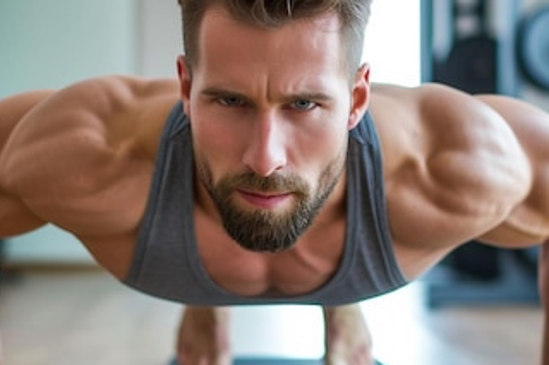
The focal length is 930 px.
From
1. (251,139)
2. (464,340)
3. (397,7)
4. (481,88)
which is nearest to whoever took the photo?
(251,139)

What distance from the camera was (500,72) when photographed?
3621mm

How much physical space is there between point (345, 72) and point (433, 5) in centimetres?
331

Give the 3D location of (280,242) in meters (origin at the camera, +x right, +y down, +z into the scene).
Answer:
(0.01, 0.08, 1.22)

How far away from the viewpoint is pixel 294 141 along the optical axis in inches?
45.3

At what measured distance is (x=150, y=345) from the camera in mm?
2654

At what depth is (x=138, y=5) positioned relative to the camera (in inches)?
214

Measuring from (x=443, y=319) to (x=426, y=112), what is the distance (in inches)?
77.3

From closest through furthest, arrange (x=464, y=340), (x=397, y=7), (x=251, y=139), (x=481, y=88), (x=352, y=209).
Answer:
(x=251, y=139) → (x=352, y=209) → (x=464, y=340) → (x=481, y=88) → (x=397, y=7)

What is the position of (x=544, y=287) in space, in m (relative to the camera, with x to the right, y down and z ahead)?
(0.44, 0.17, 1.51)

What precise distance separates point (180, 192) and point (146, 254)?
110mm

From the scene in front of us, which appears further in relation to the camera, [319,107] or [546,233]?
[546,233]

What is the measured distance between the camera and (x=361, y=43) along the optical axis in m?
1.24

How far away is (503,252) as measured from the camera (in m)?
3.89

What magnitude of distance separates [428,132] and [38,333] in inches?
73.9

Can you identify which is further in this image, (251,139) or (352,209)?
(352,209)

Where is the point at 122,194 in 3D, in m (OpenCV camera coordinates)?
(-0.22, 0.02, 1.33)

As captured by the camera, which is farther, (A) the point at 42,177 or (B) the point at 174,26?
(B) the point at 174,26

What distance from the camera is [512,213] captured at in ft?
4.68

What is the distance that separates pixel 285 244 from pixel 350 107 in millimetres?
202

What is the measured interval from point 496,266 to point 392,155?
8.73 ft

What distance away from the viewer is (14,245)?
5.51 m

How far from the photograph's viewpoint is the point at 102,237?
1383mm
